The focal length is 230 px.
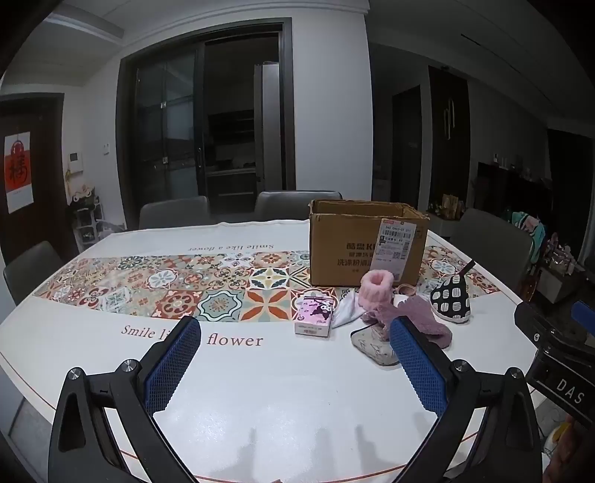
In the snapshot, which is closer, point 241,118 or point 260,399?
point 260,399

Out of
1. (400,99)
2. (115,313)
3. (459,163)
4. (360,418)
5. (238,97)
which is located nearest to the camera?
(360,418)

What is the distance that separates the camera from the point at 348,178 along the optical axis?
1.61m

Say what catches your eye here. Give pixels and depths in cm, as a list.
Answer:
- table (260, 402): 23.1 cm
- cardboard box (366, 244): 41.2 cm

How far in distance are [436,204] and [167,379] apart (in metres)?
2.96

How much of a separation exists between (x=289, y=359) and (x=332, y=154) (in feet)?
5.04

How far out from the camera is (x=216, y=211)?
357.5 centimetres

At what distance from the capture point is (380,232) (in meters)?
0.40

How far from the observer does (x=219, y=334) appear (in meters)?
0.34

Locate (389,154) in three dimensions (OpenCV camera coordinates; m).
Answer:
(1.591, -1.661, 3.373)

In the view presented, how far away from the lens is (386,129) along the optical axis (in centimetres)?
321.1

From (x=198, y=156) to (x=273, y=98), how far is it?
0.75m

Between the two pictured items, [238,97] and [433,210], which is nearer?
[433,210]

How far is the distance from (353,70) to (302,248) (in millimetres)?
1527

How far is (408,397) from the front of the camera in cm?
21.9

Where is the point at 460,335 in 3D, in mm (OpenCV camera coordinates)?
(282, 141, 296)

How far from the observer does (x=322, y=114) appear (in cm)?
141.0

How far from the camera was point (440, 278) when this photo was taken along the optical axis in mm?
468
